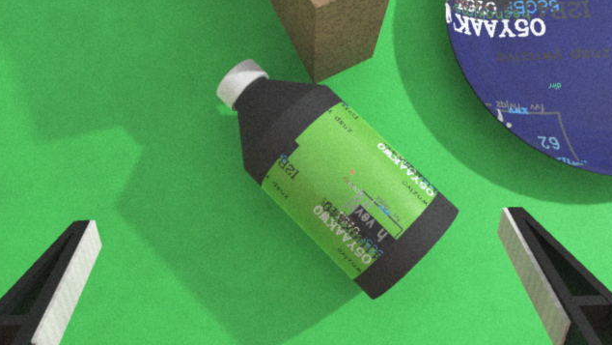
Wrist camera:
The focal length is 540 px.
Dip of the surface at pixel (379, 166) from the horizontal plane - 26 deg
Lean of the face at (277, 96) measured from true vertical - 52 deg
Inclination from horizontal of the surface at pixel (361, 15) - 90 deg
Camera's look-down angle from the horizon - 80 deg
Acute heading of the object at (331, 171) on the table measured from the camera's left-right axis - 45 deg
